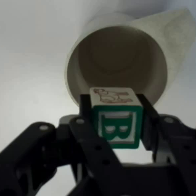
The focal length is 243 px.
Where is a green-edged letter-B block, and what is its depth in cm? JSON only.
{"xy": [118, 127], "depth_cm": 15.0}
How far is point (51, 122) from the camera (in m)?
0.320
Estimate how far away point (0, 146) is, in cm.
34.7
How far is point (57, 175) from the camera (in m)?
0.350
